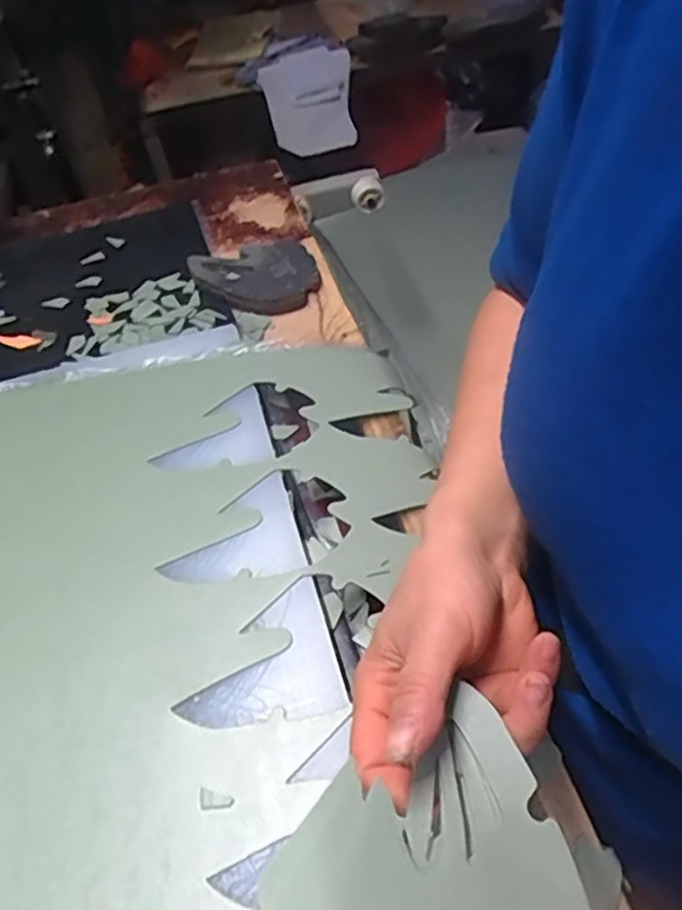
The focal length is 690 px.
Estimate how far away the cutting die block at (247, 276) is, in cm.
71.9
